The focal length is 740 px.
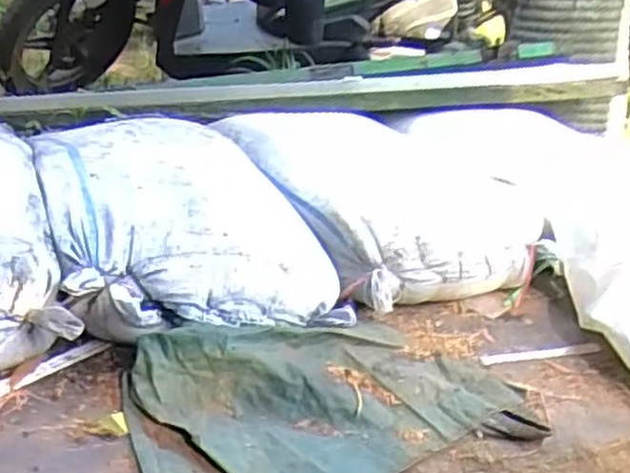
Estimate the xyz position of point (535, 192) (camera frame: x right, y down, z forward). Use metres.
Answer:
(0.409, -0.082, 1.437)

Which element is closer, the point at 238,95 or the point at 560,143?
the point at 560,143

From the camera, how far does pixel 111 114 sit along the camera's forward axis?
154.2cm

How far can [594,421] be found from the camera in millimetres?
1024

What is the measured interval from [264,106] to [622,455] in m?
1.028

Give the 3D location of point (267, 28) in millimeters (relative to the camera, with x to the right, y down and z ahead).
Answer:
(-148, -632, 2255)

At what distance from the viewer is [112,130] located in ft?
4.632

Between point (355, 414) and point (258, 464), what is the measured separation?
0.177 metres

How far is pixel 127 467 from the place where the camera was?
80.0cm

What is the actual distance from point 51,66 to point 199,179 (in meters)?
1.249

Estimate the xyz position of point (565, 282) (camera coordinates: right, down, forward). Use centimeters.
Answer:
(44.1, 8.3, 136.2)

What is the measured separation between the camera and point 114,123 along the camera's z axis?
57.91 inches

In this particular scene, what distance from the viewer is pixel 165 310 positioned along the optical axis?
100.0 cm

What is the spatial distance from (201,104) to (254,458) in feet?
3.344

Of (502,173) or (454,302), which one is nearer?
(454,302)

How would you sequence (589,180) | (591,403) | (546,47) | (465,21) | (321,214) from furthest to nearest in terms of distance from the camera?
(465,21) → (546,47) → (589,180) → (321,214) → (591,403)

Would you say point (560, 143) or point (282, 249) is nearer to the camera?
point (282, 249)

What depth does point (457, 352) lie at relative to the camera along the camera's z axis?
3.739ft

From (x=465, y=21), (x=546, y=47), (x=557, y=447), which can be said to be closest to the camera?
(x=557, y=447)

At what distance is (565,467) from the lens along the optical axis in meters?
0.929

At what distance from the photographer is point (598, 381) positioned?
1.128m

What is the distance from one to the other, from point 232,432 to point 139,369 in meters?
0.147

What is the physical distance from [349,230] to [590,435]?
1.485 ft
